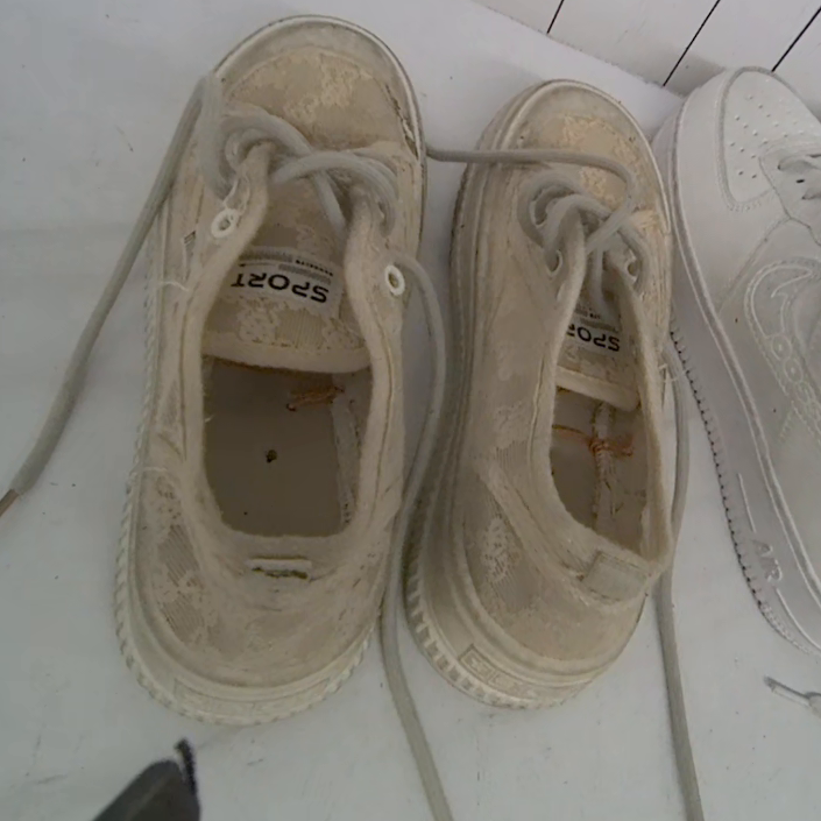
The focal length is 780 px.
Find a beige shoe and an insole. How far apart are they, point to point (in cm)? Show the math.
Beige shoe: pixel (543, 515), depth ≈ 21.9 cm
Insole: pixel (280, 418), depth ≈ 26.1 cm
Offset in the image plane ≈ 8.8 cm
Depth offset = 26.1 − 21.9 = 4.2 cm
Total distance = √(offset in the image plane² + depth offset²) = √(8.8² + 4.2²) = 9.8 cm
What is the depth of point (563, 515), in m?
0.216
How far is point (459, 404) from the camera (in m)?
0.271
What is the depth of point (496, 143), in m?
0.330
